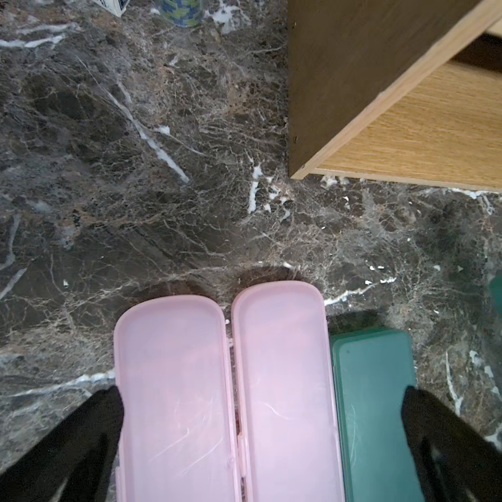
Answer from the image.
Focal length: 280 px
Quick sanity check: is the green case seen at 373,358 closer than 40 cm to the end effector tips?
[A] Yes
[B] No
[A]

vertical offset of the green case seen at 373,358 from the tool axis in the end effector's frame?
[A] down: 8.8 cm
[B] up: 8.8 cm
[A]

